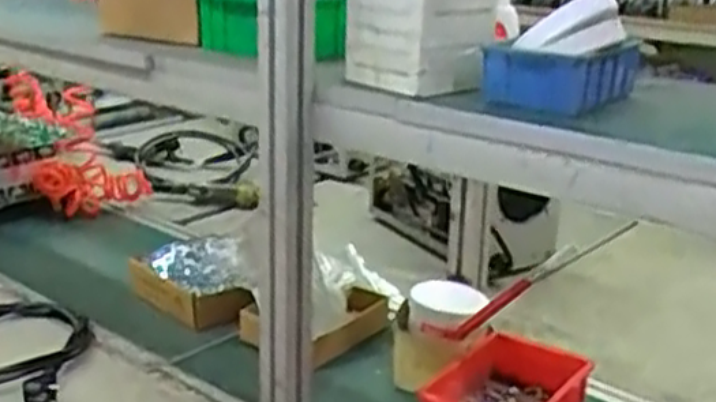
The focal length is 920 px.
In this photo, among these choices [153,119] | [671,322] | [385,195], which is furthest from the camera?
[153,119]

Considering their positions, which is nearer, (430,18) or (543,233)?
(430,18)

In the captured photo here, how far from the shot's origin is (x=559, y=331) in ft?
4.165

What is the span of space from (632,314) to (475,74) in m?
0.628

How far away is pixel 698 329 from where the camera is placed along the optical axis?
1300 millimetres

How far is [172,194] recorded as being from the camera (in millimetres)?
1804

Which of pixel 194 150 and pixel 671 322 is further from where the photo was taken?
pixel 194 150

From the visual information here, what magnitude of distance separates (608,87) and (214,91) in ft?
1.382

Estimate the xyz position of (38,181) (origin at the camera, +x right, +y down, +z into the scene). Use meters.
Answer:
(-0.616, -0.037, 1.769)

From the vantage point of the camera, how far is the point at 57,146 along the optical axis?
1.817 meters

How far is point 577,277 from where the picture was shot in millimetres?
1464

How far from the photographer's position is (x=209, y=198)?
1.809 m

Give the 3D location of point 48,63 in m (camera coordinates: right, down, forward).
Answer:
(-0.431, -0.192, 1.273)

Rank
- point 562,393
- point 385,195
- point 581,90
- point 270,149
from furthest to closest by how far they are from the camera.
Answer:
point 385,195 > point 562,393 > point 270,149 > point 581,90

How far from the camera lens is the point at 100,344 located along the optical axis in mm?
1234

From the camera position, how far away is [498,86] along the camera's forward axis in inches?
31.72

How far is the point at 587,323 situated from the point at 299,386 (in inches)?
19.04

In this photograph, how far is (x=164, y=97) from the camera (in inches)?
43.47

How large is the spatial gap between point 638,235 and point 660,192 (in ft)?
3.248

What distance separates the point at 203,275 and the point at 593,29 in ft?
2.498

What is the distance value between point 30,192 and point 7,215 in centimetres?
6.5

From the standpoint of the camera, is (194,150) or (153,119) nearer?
(194,150)

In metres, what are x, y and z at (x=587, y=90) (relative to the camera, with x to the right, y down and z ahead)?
(0.194, -0.094, 0.783)
